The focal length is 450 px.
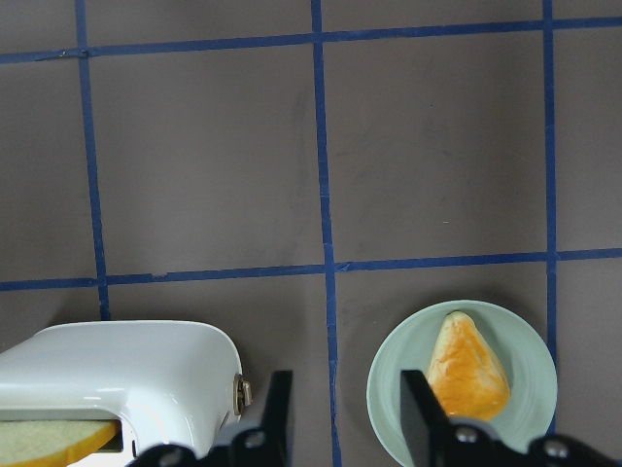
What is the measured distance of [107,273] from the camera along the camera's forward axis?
48.3 cm

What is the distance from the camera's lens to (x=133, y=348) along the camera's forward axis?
15.59 inches

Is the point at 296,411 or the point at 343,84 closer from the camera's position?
the point at 343,84

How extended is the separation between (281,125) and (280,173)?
0.049 m

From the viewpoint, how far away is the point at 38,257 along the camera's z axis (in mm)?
481

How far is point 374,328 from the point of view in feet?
1.601

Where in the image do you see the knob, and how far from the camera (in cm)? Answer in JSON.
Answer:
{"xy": [241, 392], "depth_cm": 44.5}

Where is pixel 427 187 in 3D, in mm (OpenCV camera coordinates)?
(117, -46, 474)

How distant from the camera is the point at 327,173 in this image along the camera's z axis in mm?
473

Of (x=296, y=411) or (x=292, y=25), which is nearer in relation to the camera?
(x=292, y=25)

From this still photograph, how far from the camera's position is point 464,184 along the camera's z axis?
0.474m

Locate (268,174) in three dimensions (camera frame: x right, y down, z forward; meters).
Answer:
(-0.051, -0.059, 0.473)

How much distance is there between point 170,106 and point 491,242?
1.204 feet

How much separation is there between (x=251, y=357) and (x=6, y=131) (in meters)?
0.352

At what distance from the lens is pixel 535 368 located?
0.477m

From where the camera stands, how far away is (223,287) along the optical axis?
0.484 meters

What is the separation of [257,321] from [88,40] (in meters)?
0.341
